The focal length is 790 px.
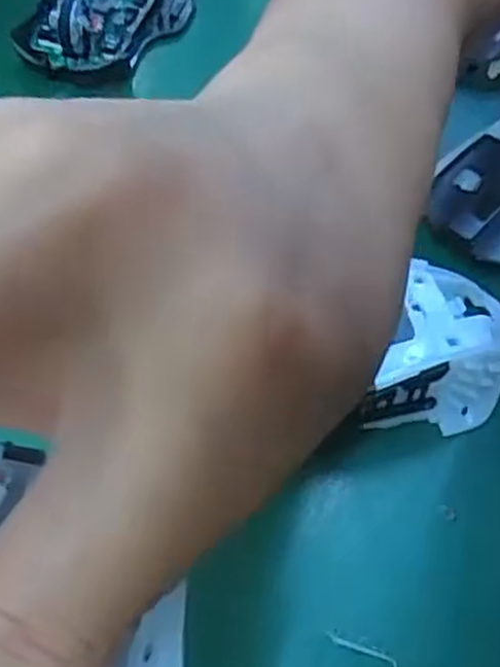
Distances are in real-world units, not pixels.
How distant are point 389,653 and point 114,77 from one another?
0.292 metres

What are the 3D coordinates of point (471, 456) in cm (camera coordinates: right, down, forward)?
(7.9, 4.5, 27.9)

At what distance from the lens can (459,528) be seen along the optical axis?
26.2 cm

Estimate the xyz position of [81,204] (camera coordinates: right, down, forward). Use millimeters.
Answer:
(-19, -14, 89)

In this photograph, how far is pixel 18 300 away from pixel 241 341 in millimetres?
24

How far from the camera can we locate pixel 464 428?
0.283m

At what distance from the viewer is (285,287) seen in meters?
0.094

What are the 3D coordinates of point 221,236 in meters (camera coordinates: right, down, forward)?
(-0.003, -0.011, 0.094)

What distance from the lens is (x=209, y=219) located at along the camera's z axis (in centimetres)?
9.4

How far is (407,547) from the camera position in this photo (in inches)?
9.97

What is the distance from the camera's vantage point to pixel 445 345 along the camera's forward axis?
0.877ft

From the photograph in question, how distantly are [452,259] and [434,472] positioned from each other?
0.309ft

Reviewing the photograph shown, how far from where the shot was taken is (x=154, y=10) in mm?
416

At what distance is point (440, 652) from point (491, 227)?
166 millimetres

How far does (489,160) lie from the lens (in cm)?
33.4

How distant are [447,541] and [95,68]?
269 mm

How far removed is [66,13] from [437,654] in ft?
1.039

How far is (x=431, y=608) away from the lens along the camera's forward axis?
0.242 metres
